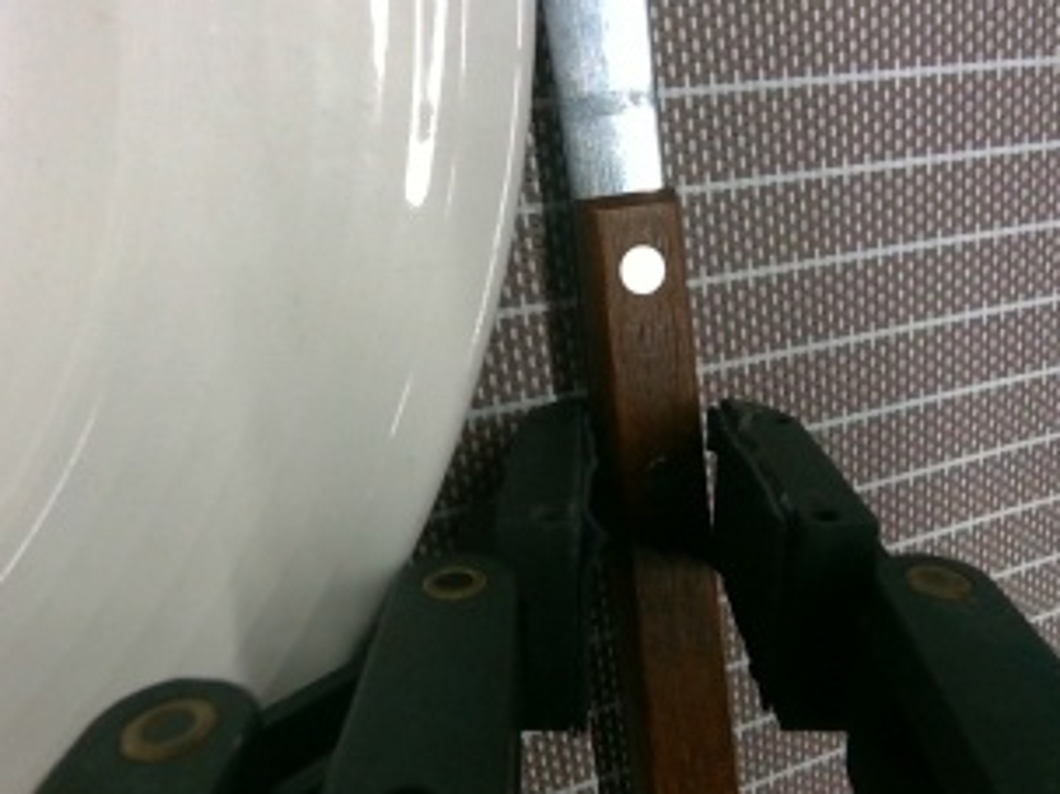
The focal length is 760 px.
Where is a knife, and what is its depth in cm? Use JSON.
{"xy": [627, 208], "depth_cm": 8.0}
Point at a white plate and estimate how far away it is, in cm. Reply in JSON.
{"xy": [183, 190], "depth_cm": 5.9}
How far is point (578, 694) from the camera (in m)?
0.071
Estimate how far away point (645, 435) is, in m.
0.087
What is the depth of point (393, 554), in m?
0.064
